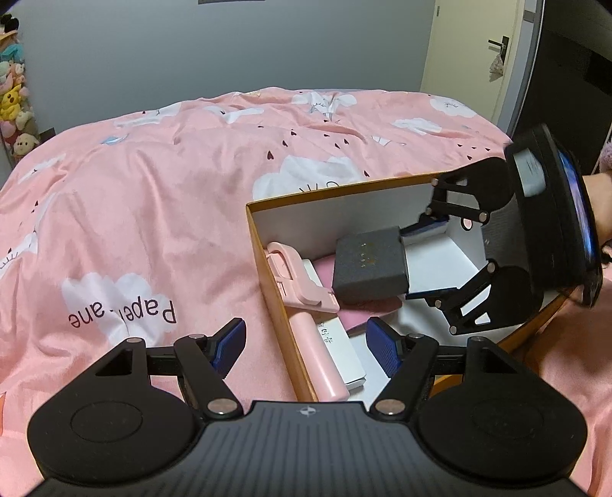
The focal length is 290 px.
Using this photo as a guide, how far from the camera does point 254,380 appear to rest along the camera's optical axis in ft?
0.79

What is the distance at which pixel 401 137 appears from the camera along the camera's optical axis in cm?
64.1

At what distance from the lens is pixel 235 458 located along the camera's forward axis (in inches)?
1.72

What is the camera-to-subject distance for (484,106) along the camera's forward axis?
166.3 cm

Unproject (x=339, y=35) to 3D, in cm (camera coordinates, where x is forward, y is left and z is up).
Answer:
(158.6, -23.0, 157.6)

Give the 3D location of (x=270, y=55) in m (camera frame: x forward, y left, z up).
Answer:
(1.533, 0.242, 1.323)

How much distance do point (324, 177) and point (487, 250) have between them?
0.29m

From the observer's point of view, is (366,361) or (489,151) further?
(489,151)

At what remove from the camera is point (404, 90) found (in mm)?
2129

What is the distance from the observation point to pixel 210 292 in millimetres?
303

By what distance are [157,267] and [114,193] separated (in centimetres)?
12.1

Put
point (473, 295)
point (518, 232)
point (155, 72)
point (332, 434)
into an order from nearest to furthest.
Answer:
point (332, 434), point (518, 232), point (473, 295), point (155, 72)

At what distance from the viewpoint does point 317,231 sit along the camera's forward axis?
31.4 centimetres

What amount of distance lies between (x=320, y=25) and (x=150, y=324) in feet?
6.83

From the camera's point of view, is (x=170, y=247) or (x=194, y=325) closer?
(x=194, y=325)

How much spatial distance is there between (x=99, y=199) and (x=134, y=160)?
92 millimetres

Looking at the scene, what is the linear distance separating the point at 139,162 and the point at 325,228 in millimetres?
280

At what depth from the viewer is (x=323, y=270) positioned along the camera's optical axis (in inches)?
13.09

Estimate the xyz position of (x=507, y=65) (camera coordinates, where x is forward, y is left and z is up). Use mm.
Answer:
(1315, -1449, 1370)

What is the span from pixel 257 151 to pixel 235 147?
3.3cm

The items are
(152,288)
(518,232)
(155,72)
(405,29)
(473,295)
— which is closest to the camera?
(518,232)

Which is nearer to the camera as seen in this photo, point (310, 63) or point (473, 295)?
point (473, 295)

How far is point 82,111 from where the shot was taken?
1.19 meters
